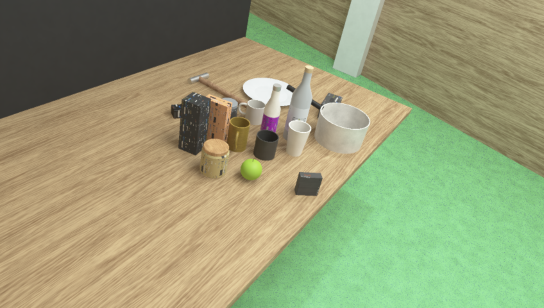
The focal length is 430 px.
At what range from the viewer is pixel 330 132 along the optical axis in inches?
64.58

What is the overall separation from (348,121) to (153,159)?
82.0cm

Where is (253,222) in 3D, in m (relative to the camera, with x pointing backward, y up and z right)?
(-1.278, -0.205, -0.056)

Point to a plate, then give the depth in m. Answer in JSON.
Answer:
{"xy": [265, 88], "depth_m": 2.001}

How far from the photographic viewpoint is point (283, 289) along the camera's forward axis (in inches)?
77.82

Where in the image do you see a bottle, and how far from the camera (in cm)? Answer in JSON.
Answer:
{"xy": [300, 101], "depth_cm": 157.4}

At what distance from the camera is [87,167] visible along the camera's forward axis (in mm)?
1343

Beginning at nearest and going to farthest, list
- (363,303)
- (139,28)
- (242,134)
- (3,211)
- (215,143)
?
(3,211) < (215,143) < (242,134) < (139,28) < (363,303)

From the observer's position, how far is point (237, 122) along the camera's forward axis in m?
1.562

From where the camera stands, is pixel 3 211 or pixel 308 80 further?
pixel 308 80

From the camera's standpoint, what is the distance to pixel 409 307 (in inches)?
79.54

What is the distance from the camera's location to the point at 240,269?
3.710 ft

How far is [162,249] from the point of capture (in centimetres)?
113.7

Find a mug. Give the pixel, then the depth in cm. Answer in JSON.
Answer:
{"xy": [265, 147], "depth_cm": 151.2}

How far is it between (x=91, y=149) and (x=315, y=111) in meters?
0.945

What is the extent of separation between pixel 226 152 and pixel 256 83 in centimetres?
72.3

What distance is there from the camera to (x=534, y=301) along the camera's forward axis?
219.3 cm

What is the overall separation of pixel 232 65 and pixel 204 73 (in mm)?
233

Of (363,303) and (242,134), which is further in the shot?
(363,303)

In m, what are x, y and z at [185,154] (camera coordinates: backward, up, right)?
(-1.491, -0.001, -0.298)

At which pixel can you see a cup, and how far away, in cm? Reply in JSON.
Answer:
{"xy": [297, 137], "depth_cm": 154.1}
